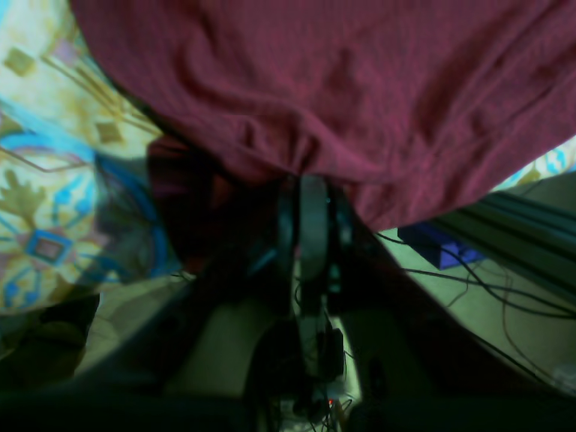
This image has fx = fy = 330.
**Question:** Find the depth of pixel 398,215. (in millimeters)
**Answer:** 166 millimetres

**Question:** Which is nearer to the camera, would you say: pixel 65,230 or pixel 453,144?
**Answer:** pixel 65,230

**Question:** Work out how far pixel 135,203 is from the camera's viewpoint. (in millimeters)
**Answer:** 137 millimetres

